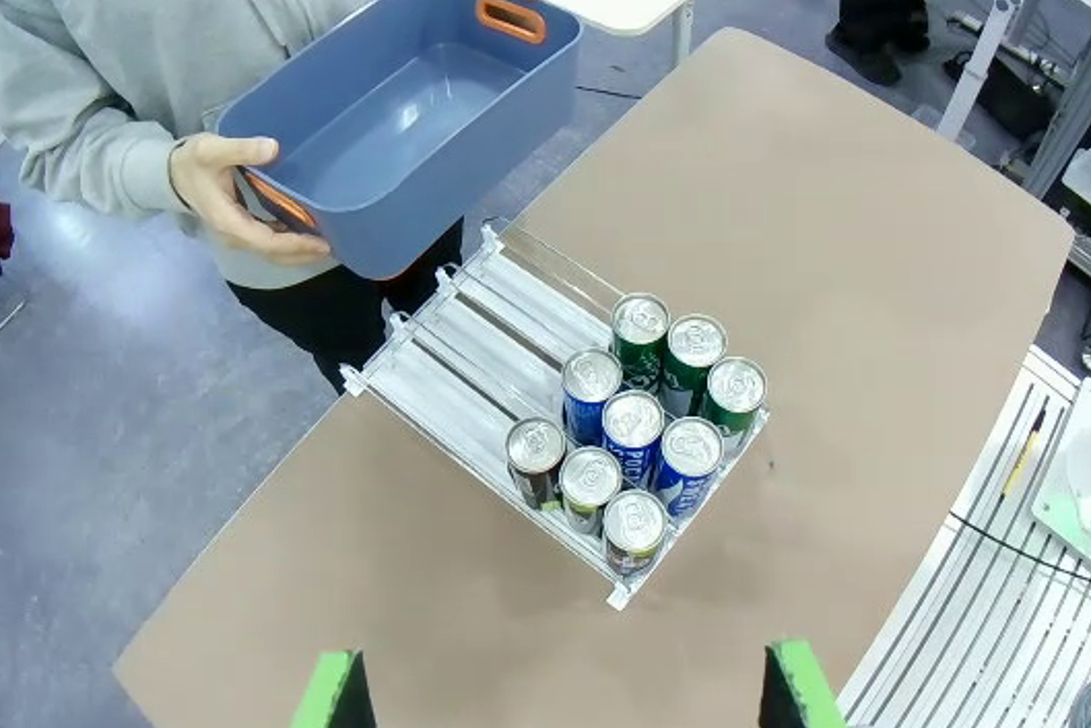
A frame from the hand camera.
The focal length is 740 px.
(1) Quick check: width of the blue can at [691, 444]?
Solution: 4.7 cm
(2) Tell me the distance from the camera to the smooth blue plastic bin at [411, 108].
Solution: 64.6 cm
(3) What's the camera depth reading for the blue can at [691, 444]?
Solution: 59.7 cm
